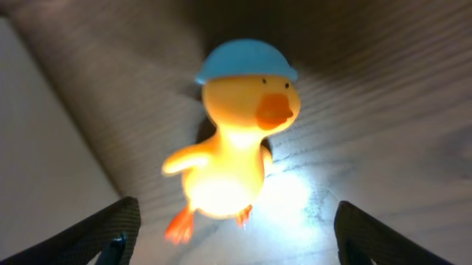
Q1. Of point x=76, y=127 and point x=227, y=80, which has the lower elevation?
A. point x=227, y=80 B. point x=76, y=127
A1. B

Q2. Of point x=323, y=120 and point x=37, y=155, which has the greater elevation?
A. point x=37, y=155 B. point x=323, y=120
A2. A

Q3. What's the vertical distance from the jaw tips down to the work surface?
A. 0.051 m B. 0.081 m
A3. B

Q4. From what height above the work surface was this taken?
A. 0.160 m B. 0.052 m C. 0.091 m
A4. A

